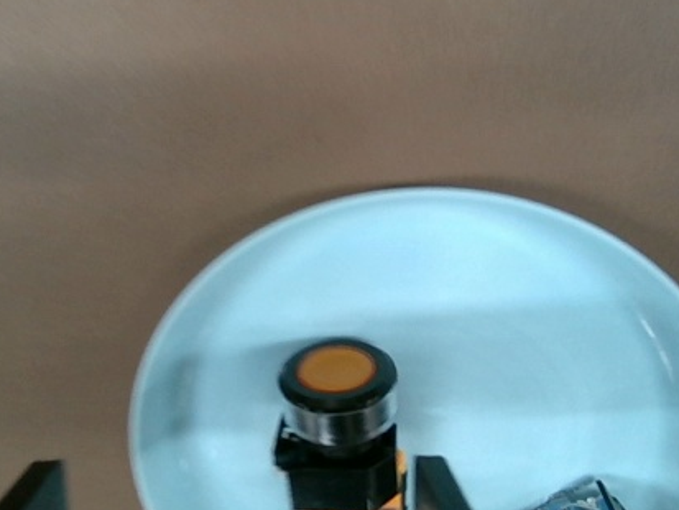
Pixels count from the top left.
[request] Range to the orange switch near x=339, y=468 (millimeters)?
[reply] 184 mm
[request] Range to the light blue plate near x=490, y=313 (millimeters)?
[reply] 196 mm
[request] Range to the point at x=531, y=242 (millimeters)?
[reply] 185 mm
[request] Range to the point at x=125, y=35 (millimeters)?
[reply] 175 mm
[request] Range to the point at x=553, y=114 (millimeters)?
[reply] 178 mm
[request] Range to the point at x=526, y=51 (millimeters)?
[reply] 173 mm
